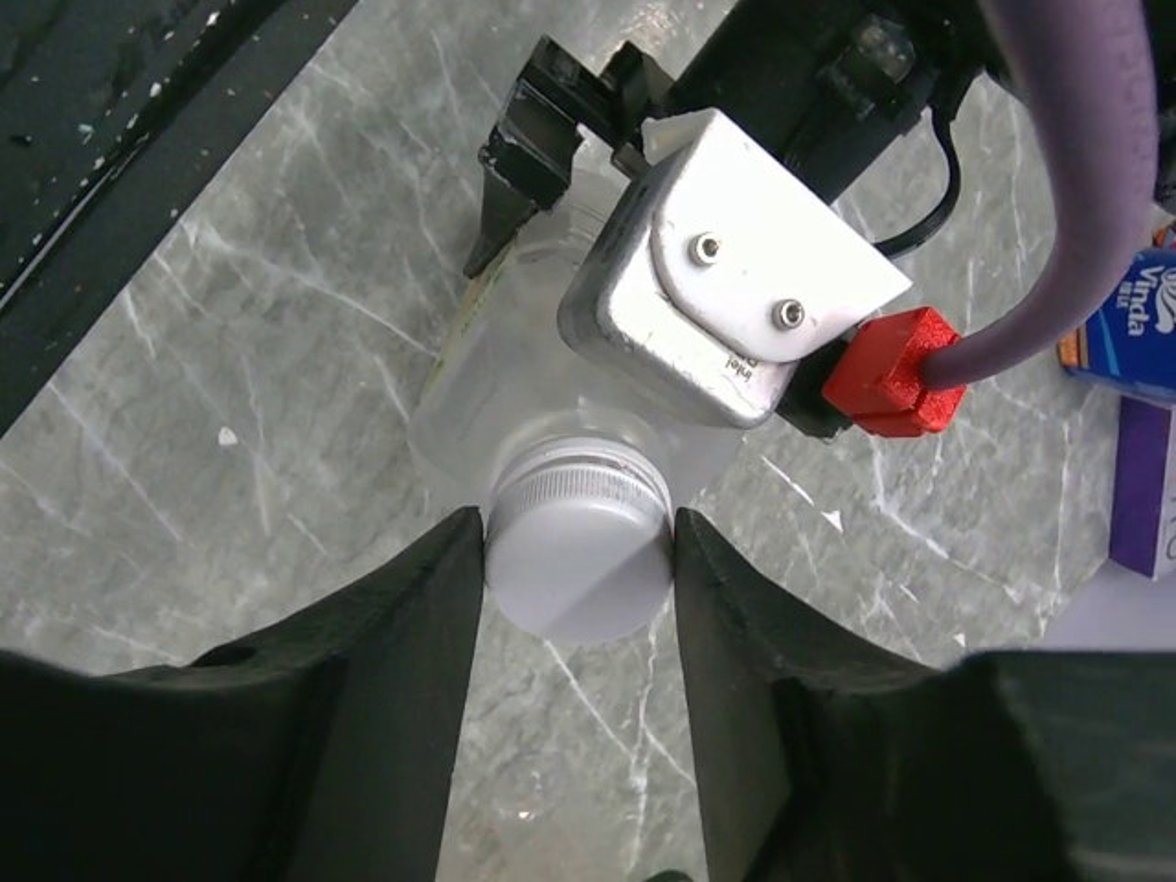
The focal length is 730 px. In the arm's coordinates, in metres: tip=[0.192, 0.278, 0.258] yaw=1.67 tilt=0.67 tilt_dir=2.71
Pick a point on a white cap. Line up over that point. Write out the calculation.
White cap: pixel (579, 561)
Going straight down, the gripper lands at: (575, 526)
Error right in the picture ≈ -0.002 m
Error up in the picture ≈ -0.003 m
Picture right, in the arm's axes = (cos(yaw), sin(yaw)) = (cos(1.67), sin(1.67)) = (-0.099, 0.995)
Picture up, in the arm's axes = (-sin(yaw), cos(yaw)) = (-0.995, -0.099)
Move = error right × picture right + error up × picture up = -0.002 × (-0.099, 0.995) + (-0.003) × (-0.995, -0.099) = (0.003, -0.002) m
Goal = tip + move = (0.192, 0.278) + (0.003, -0.002) = (0.195, 0.276) m
Distance to move = √(0.003² + (-0.002)²) = 0.004 m
Lined up to begin with (within 0.02 m)? 0.004 < 0.02, so yes
